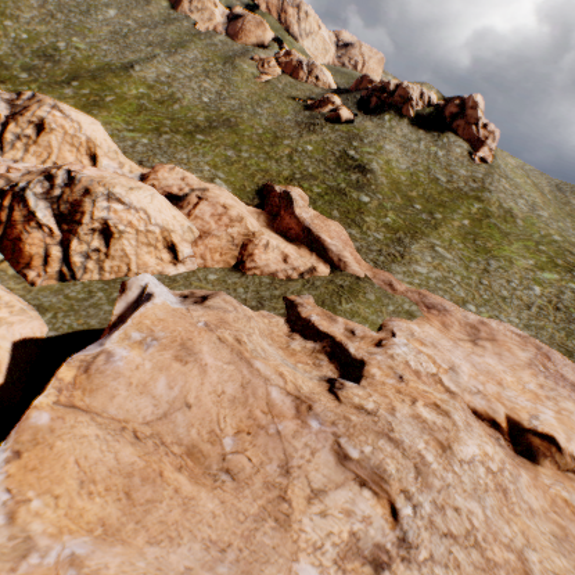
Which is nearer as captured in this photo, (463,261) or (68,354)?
(68,354)

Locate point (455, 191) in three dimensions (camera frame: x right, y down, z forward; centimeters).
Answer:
(2213, -1271, 5600)

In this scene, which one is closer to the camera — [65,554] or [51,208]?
[65,554]

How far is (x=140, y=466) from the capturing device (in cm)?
1593

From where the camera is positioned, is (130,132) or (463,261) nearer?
(463,261)

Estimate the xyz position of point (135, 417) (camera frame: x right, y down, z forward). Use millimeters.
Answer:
(-5829, 4937, 18174)

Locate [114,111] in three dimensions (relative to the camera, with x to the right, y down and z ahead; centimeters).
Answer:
(-2277, -2351, 5859)

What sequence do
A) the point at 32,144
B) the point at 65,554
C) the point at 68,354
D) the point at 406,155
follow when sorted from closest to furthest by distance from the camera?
1. the point at 65,554
2. the point at 68,354
3. the point at 32,144
4. the point at 406,155

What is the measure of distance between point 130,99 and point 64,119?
862 inches

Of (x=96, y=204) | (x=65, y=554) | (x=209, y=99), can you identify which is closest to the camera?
(x=65, y=554)

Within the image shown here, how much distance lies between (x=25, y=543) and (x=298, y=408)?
10.0m

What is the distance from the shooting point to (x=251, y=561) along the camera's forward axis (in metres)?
13.5

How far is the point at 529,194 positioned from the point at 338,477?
61378 millimetres

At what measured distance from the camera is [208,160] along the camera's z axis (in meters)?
52.3

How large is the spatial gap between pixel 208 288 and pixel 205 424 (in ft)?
56.0

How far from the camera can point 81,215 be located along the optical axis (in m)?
32.9

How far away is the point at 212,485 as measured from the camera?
15901mm

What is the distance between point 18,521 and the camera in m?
13.2

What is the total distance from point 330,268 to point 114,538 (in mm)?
27679

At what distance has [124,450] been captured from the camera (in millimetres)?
16197

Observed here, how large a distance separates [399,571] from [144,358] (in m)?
12.5

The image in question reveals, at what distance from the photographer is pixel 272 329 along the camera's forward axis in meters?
29.3

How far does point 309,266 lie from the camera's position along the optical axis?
3750 centimetres
